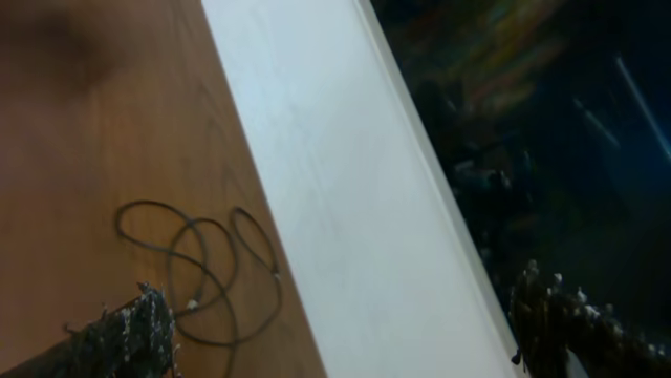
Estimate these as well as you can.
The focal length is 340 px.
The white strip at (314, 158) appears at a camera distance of 74 cm.
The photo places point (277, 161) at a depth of 78 cm.
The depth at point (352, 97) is 70 cm.
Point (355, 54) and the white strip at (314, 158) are 23 cm apart.
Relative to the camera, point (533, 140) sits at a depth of 209 cm.
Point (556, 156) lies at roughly 205 cm from the camera.
